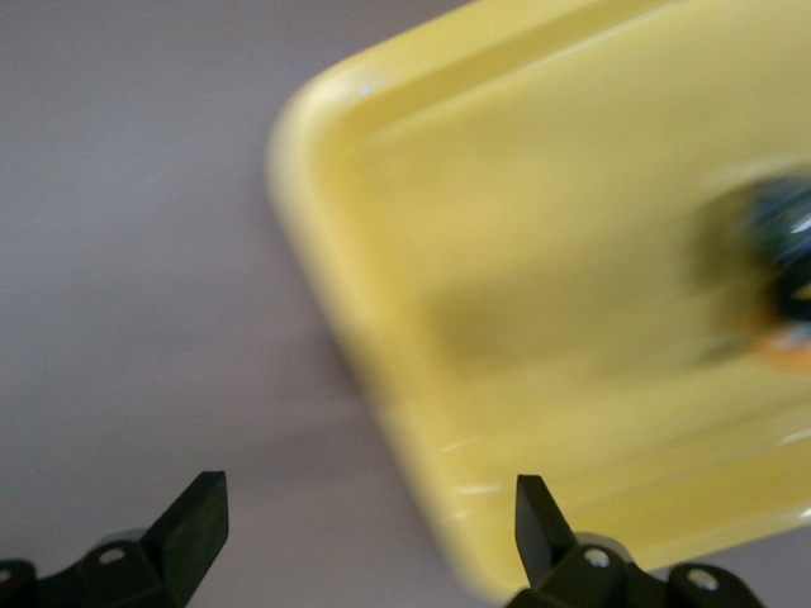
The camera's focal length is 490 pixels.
Prompt: Exercise: find the lateral displacement from the fingertips to the blurred button located at (778, 267).
Response: Right 16.1 centimeters.

Prompt: which direction should the robot hand go, and how much, to face the yellow tray located at (507, 252) straight on
Response: Right 5.5 centimeters, up 7.7 centimeters.

Prompt: Robot self-check: advance 8 centimeters in gripper direction; still short of the blurred button located at (778, 267)? Yes or no?
Response: No.

Prompt: How far is it, along the gripper's heading, from the fingertips to the yellow tray located at (507, 252)?
Response: 6.0 centimeters.

